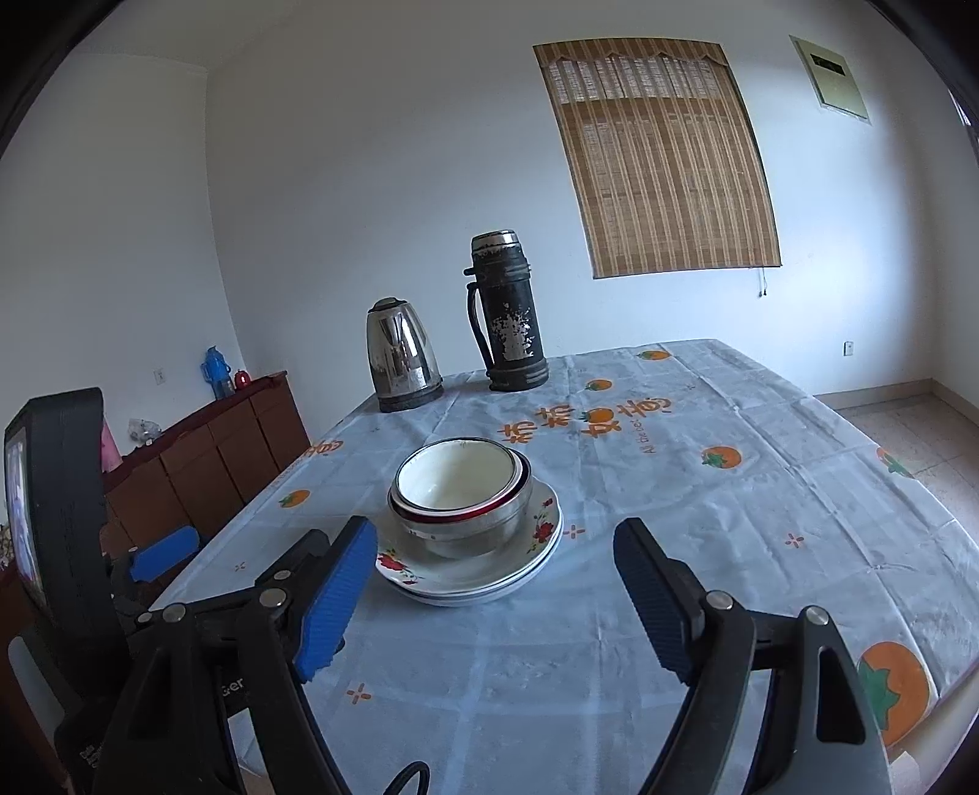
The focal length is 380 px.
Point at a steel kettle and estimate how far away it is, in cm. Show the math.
Location: (405, 377)
Opposite edges: (368, 360), (430, 345)
Size in the image = √((430 - 368)² + (360 - 345)²) = 64 px
Real size ≈ 14.7 cm
Depth = focal length · real size / size in the image = 380 · 14.7 / 64 = 87.3 cm
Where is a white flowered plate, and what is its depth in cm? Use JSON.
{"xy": [405, 561], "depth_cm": 31.3}
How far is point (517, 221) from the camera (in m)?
1.801
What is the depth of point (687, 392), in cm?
59.3
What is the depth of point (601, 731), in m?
0.162
